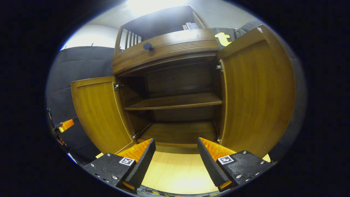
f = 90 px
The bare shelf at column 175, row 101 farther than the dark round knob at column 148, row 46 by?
Approximately 13.6 centimetres.

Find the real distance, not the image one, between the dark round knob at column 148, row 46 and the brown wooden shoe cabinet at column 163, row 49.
Approximately 7.0 centimetres.

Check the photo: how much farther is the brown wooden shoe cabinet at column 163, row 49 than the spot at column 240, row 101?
Approximately 11.9 centimetres.

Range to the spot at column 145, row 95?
Approximately 71.3 centimetres.

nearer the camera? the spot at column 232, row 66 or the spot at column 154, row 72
The spot at column 232, row 66.

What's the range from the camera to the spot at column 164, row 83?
Approximately 65.3 centimetres.

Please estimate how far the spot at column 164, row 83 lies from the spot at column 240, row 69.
Approximately 55.5 centimetres.

